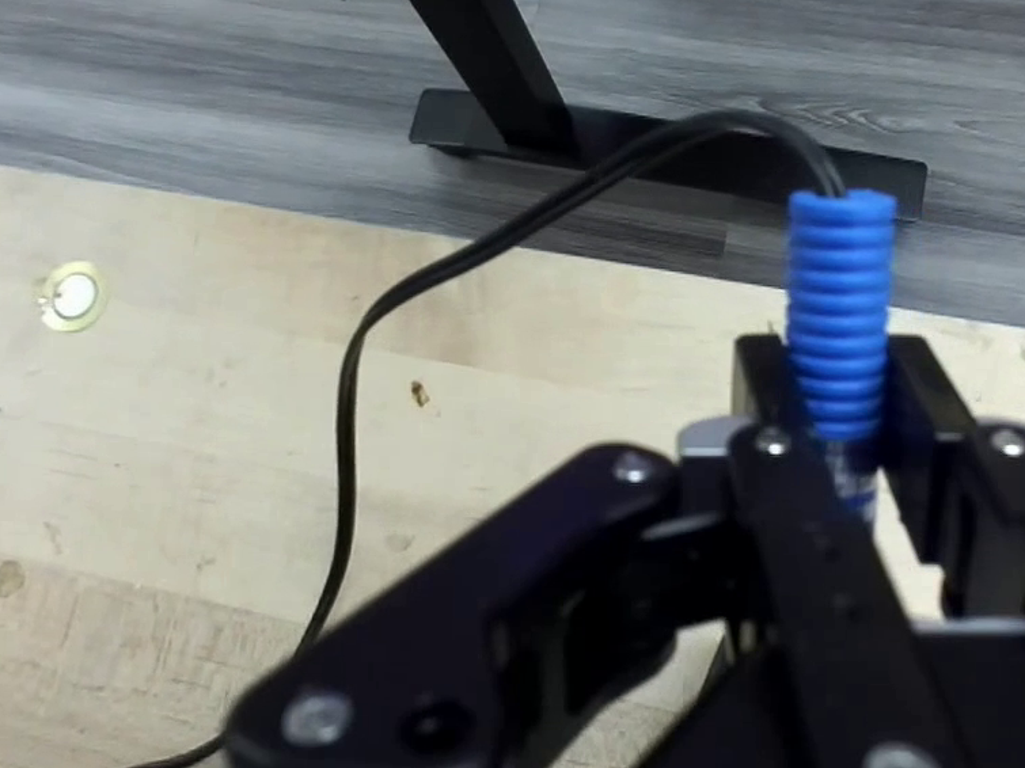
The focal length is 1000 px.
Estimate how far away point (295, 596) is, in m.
0.324
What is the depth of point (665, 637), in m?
0.124
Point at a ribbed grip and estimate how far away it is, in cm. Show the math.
Location: (841, 227)
Endpoints: (837, 441), (842, 197)
Span in pixels = √((842 - 837)² + (441 - 197)²) = 244 px
True span ≈ 4.0 cm
Depth = focal length × true span / span in pixels = 1000 × 4.0 / 244 = 16.4 cm
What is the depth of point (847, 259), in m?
0.156
